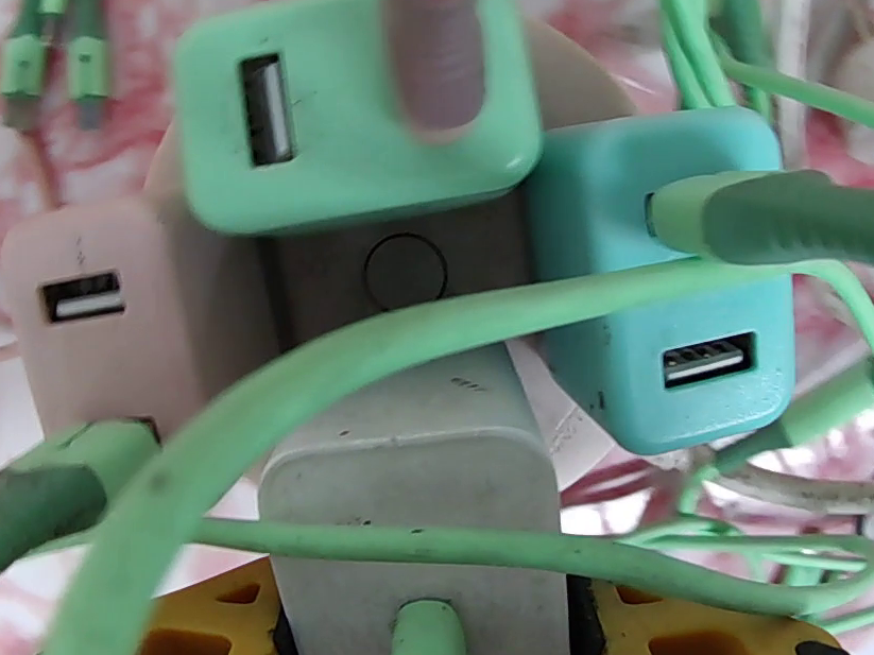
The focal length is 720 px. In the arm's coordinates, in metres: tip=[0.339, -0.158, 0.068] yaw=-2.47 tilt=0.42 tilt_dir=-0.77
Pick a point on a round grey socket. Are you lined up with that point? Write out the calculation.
Round grey socket: at (404, 269)
Spot straight below the gripper: (399, 564)
Error right in the image ≈ 0.000 m
Error up in the image ≈ 0.040 m
Image right, in the arm's axes = (cos(yaw), sin(yaw)) = (cos(-2.47), sin(-2.47)) = (-0.783, -0.622)
Image up, in the arm's axes = (-sin(yaw), cos(yaw)) = (0.622, -0.783)
Move = error right * image right + error up * image up = 0.000 * (-0.783, -0.622) + 0.040 * (0.622, -0.783) = (0.025, -0.031) m
Goal = tip + move = (0.339, -0.158) + (0.025, -0.031) = (0.364, -0.189) m
Distance to move = sqrt(0.025^2 + (-0.031)^2) = 0.040 m
Lined up (within 0.02 m)? 0.040 >= 0.02, so no
